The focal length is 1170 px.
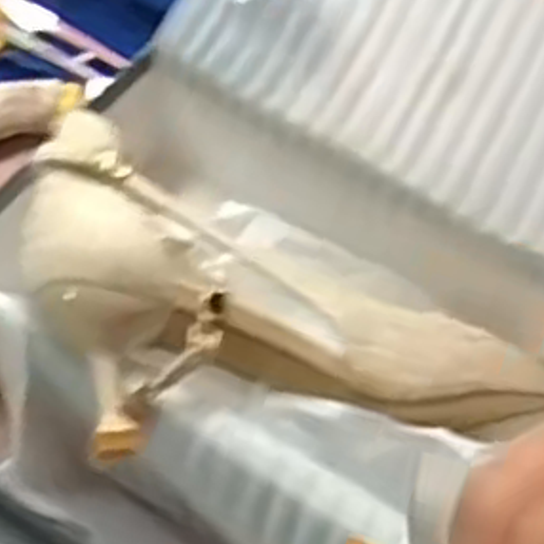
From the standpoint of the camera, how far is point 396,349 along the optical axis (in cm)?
47.0

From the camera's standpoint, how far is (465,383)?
47.5 cm

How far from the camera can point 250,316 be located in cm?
45.9

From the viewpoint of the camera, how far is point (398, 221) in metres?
0.54

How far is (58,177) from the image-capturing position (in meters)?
0.47

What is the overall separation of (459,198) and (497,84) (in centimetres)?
5.9

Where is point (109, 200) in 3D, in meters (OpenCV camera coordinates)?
(-0.064, -0.028, 0.467)

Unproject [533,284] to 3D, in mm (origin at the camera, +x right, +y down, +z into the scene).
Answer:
(115, 5, 516)

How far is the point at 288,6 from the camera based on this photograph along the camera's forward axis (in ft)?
1.76

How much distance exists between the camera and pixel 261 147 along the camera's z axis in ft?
1.81

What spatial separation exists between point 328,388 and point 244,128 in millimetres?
146

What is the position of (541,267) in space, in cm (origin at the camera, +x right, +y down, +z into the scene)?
(11.7, -0.2, 50.8)

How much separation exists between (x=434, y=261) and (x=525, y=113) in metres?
0.09

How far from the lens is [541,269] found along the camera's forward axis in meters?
0.51

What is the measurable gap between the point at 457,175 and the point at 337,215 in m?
0.07

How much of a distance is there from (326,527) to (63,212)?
15.7cm

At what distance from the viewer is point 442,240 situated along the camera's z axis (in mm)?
533

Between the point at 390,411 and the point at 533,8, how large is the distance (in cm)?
21.3
